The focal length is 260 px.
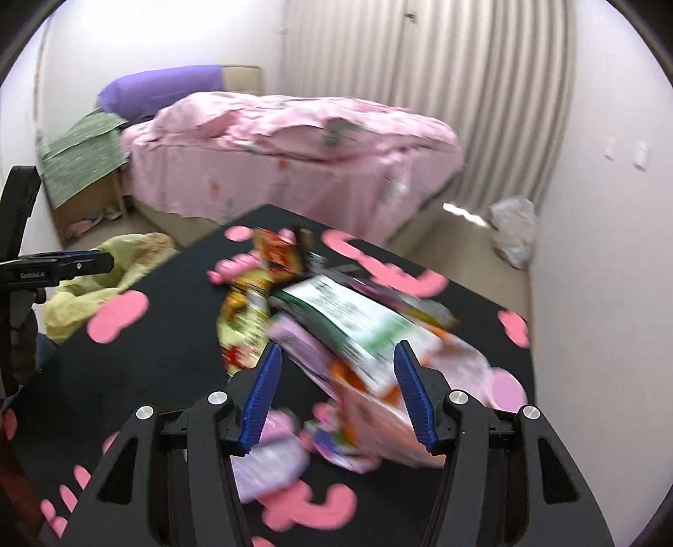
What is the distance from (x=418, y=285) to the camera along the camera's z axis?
14.75 inches

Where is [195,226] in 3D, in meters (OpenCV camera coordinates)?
(-0.558, -0.220, 0.906)

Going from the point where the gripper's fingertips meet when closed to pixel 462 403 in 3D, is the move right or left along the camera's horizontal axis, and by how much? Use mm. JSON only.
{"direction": "right", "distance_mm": 39}

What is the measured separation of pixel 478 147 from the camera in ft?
5.367

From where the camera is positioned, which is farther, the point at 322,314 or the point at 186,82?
the point at 186,82

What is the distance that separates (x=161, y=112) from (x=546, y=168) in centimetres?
246.7

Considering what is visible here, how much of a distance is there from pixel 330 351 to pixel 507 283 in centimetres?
142.2

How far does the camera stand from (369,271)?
1.236 ft

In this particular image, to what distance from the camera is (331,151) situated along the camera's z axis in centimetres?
45.3

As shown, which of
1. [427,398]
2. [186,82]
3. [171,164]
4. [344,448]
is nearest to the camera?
[427,398]

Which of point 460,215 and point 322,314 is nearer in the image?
point 322,314

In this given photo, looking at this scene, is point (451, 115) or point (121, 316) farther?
point (451, 115)

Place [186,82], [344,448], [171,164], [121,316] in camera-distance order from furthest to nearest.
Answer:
[186,82]
[171,164]
[121,316]
[344,448]

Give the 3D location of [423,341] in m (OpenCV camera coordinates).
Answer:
(0.073, 0.050, 0.207)

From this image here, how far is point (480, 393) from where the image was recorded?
0.179 meters

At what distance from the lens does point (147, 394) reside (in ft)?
0.572

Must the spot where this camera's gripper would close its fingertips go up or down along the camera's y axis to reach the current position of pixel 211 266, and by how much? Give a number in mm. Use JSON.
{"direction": "up", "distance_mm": 58}

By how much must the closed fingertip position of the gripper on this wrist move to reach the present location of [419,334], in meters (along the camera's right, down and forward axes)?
(0.069, 0.008, 0.080)

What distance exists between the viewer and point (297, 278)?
12.49 inches

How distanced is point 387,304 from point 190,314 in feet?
0.705

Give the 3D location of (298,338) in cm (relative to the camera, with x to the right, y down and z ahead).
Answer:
(-3.7, 5.4, 24.5)

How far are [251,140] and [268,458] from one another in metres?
0.656

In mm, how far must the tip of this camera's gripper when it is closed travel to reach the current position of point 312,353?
116

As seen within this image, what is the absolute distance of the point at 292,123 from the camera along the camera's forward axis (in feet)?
1.531

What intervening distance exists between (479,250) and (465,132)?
38.88 inches

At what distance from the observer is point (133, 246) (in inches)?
13.91

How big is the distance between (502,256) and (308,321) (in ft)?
5.453
